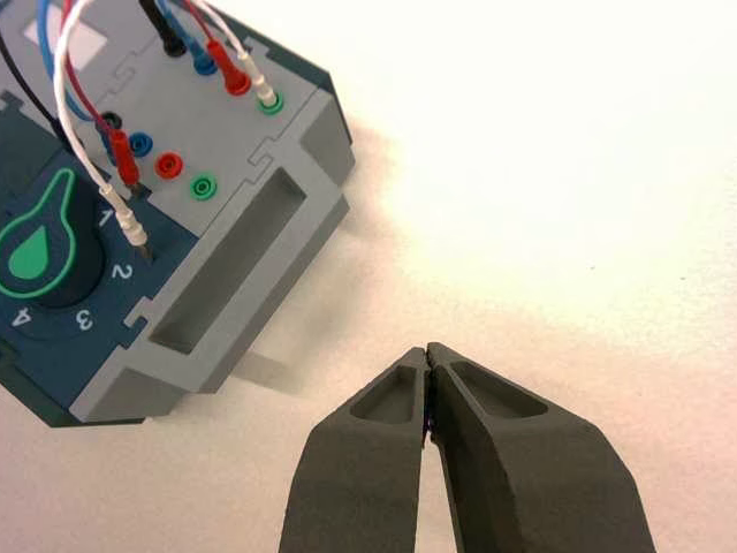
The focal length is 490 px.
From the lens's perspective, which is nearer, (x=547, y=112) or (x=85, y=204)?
(x=85, y=204)

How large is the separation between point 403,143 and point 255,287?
157 millimetres

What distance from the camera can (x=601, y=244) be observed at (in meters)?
0.304

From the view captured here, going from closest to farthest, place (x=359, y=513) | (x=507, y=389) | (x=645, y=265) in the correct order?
(x=359, y=513) → (x=507, y=389) → (x=645, y=265)

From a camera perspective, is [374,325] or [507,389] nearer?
[507,389]

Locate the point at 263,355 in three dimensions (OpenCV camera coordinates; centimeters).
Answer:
(-6.6, 5.0, 31.5)

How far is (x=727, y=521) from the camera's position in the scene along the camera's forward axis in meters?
0.257

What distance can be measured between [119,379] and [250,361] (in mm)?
89

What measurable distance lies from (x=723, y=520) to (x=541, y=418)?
0.859ft

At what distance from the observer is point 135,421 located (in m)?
0.297

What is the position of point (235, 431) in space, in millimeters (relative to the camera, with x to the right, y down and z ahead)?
(-81, 95, 307)

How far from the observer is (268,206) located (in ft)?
0.850

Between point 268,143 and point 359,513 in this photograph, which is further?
point 268,143

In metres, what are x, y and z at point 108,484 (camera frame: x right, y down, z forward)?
(-0.159, 0.128, 0.310)

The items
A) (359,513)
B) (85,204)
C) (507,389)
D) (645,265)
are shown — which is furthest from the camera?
(645,265)

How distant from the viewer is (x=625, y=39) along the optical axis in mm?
339

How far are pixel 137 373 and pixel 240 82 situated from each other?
15.7cm

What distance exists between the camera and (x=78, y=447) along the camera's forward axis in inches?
12.52

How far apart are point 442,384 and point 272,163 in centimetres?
17.2

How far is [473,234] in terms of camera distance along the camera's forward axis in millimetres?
317

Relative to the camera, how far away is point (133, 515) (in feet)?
0.995

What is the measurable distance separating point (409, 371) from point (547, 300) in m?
0.213

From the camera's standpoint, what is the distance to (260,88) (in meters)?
0.246
